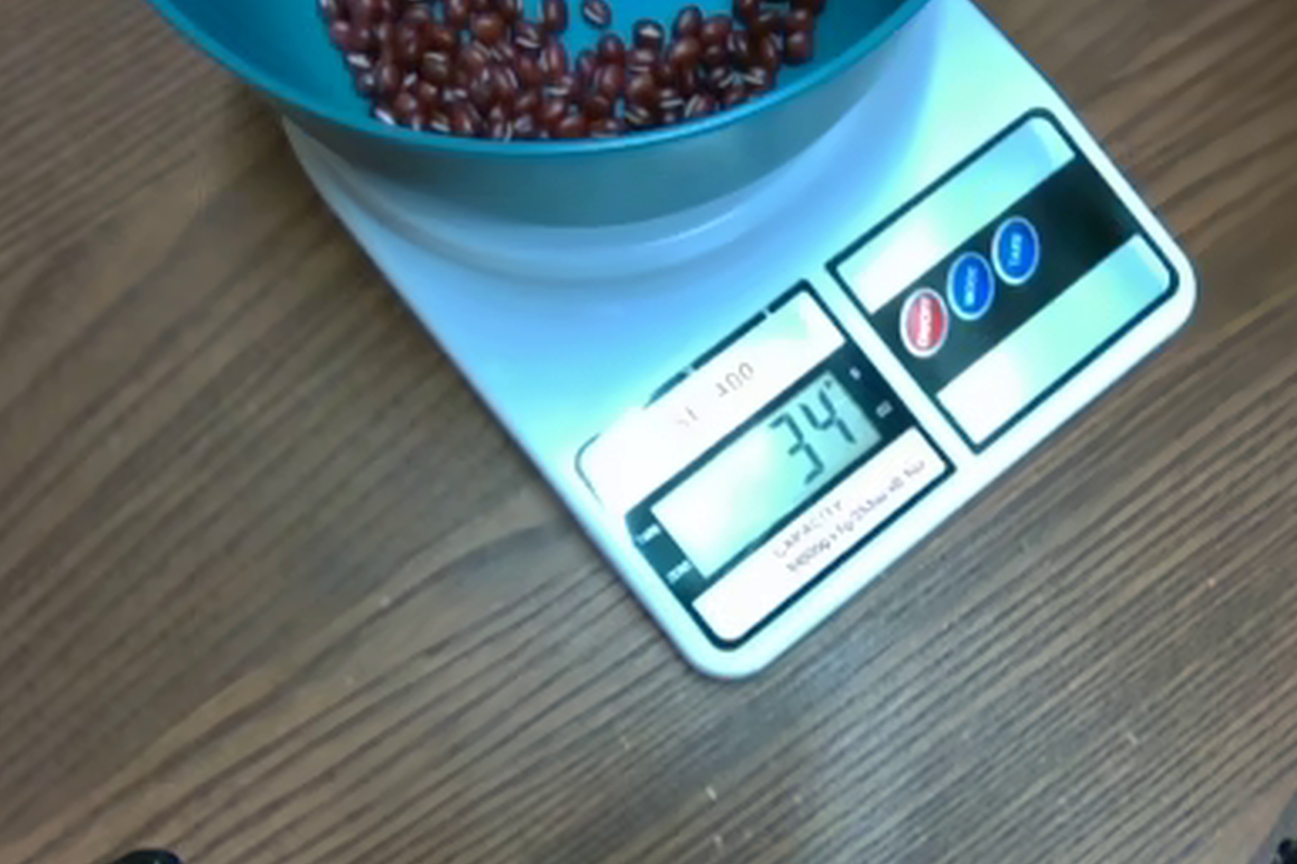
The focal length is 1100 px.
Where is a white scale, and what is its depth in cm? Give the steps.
Position in the image: (774, 364)
Edge pixels: (503, 420), (999, 30)
Size in pixels = sqrt((999 - 503)^2 + (420 - 30)^2) = 631 px
Real size ≈ 15.1 cm
Distance from the camera = focal length * real size / size in pixels = 1100 * 15.1 / 631 = 26.3 cm
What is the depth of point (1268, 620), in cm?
25.9
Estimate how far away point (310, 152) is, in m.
0.25
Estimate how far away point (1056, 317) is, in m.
0.25
